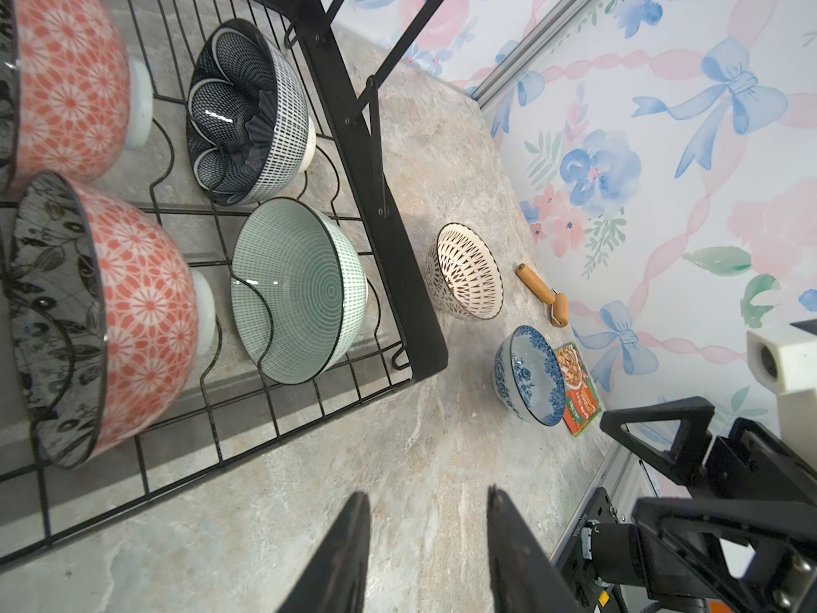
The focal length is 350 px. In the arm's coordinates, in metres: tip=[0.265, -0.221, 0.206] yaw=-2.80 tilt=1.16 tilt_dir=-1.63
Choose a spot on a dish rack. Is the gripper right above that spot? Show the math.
Dish rack: at (401, 347)
Going straight down, the gripper lands at: (224, 520)
Gap right in the picture ~ 0.118 m
Gap up in the picture ~ 0.137 m
Picture right, in the arm's axes = (cos(yaw), sin(yaw)) = (cos(-2.80), sin(-2.80)) = (-0.942, -0.335)
Picture up, in the arm's axes = (-sin(yaw), cos(yaw)) = (0.335, -0.942)
Move = gap right * picture right + gap up * picture up = 0.118 * (-0.942, -0.335) + 0.137 * (0.335, -0.942) = (-0.065, -0.169) m
New position = tip + move = (0.265, -0.221) + (-0.065, -0.169) = (0.200, -0.390) m
Distance to move = sqrt((-0.065)**2 + (-0.169)**2) = 0.181 m
Lined up (within 0.02 m)? 0.181 >= 0.02, so no
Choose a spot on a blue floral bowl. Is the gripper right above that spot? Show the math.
Blue floral bowl: at (534, 378)
Going straight down, the gripper lands at: (224, 520)
Gap right in the picture ~ 0.341 m
Gap up in the picture ~ 0.160 m
Picture right, in the arm's axes = (cos(yaw), sin(yaw)) = (cos(-2.80), sin(-2.80)) = (-0.942, -0.335)
Picture up, in the arm's axes = (-sin(yaw), cos(yaw)) = (0.335, -0.942)
Move = gap right * picture right + gap up * picture up = 0.341 * (-0.942, -0.335) + 0.160 * (0.335, -0.942) = (-0.268, -0.265) m
New position = tip + move = (0.265, -0.221) + (-0.268, -0.265) = (-0.003, -0.486) m
Distance to move = sqrt((-0.268)**2 + (-0.265)**2) = 0.377 m
Lined up (within 0.02 m)? 0.377 >= 0.02, so no
